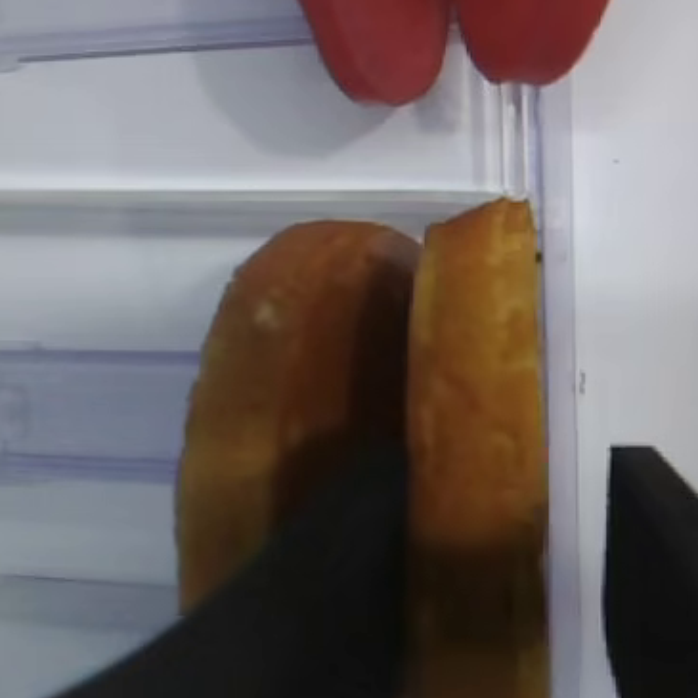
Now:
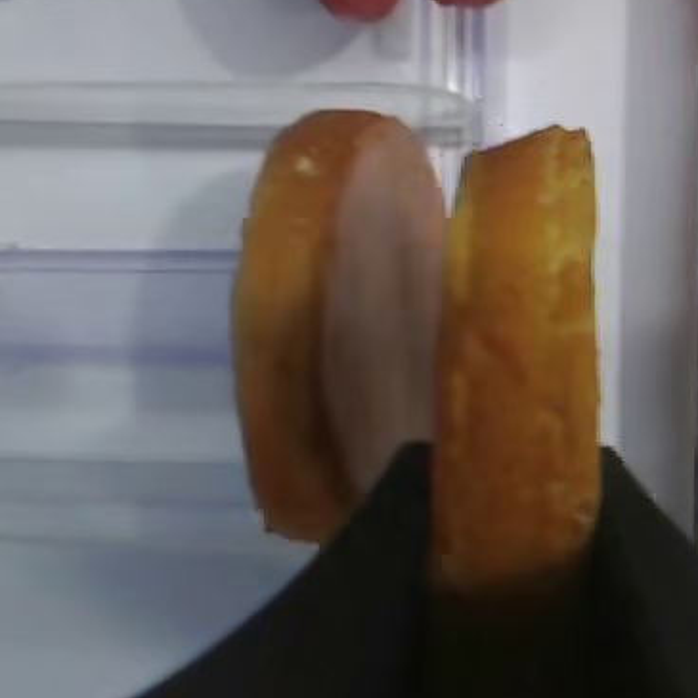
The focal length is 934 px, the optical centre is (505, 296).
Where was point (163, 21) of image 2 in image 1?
[182, 93]
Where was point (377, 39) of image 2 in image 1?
[421, 109]
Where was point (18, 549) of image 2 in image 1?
[49, 674]
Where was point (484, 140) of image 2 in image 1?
[549, 225]
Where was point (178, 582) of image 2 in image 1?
out of view
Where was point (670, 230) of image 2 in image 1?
out of view
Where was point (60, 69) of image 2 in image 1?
[74, 149]
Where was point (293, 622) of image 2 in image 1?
on the gripper
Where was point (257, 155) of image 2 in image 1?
hidden
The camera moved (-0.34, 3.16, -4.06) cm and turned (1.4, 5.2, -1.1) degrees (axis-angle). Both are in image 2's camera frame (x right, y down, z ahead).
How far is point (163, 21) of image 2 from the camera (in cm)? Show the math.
Same point in image 1: (182, 93)
Lens distortion: small
Corrected for the turn = (182, 93) rotated by (-1.4, -5.2, 1.1) degrees = (90, 103)
Parallax in y = 103 - 21 = 82 px
Pixels from centre = 103 - 296 = -193 px
Depth = (focal length * move down - pixels from centre * move ahead) / parallax = (934 * 3.16 - (-193) * (-4.06)) / 82 = (2951.44 - 783.58) / 82 = 2167.86 / 82 = 26.4 cm
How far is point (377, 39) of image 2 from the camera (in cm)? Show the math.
Same point in image 1: (421, 109)
Lens distortion: small
Corrected for the turn = (421, 109) rotated by (-1.4, -5.2, 1.1) degrees = (339, 128)
Parallax in y = 128 - 39 = 89 px
Pixels from centre = 128 - 296 = -168 px
Depth = (focal length * move down - pixels from centre * move ahead) / parallax = (934 * 3.16 - (-168) * (-4.06)) / 89 = (2951.44 - 682.08) / 89 = 2269.36 / 89 = 25.5 cm
